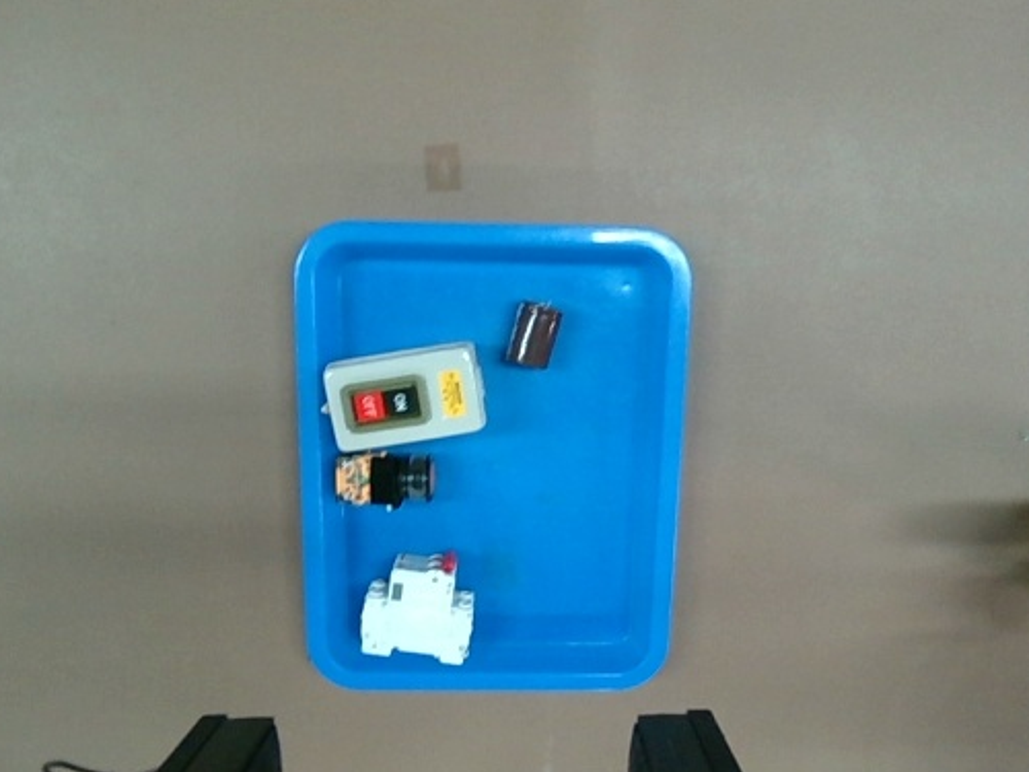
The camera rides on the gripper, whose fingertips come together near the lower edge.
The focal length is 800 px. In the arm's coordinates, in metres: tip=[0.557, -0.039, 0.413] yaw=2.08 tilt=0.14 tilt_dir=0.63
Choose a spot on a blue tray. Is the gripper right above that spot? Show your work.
Blue tray: at (556, 499)
Spot straight below the gripper: (481, 424)
Gap right in the picture ≈ 0.053 m
Gap up in the picture ≈ -0.067 m
Picture right, in the arm's axes = (cos(yaw), sin(yaw)) = (cos(2.08), sin(2.08)) = (-0.487, 0.873)
Picture up, in the arm's axes = (-sin(yaw), cos(yaw)) = (-0.873, -0.487)
Move = gap right * picture right + gap up * picture up = 0.053 * (-0.487, 0.873) + (-0.067) * (-0.873, -0.487) = (0.033, 0.079) m
Target = tip + move = (0.557, -0.039) + (0.033, 0.079) = (0.590, 0.040) m
Length of the move = sqrt(0.033^2 + 0.079^2) = 0.086 m
Lined up (within 0.02 m)? 0.086 >= 0.02, so no
